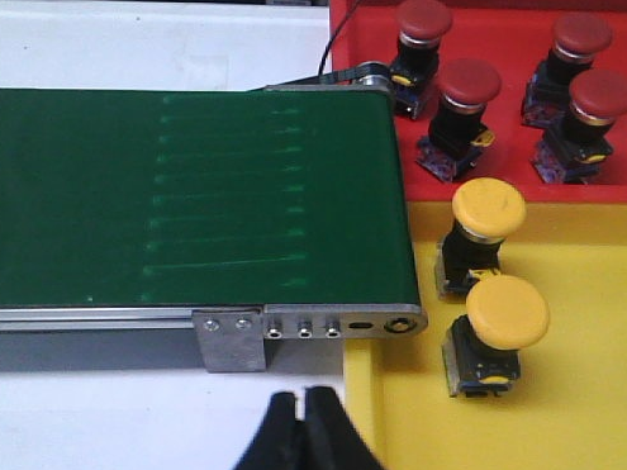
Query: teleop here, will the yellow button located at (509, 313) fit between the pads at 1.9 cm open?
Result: No.
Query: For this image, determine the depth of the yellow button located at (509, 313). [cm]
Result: 28.7 cm.
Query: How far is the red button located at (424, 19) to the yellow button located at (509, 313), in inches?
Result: 8.6 in.
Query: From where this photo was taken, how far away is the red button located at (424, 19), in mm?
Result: 406 mm.
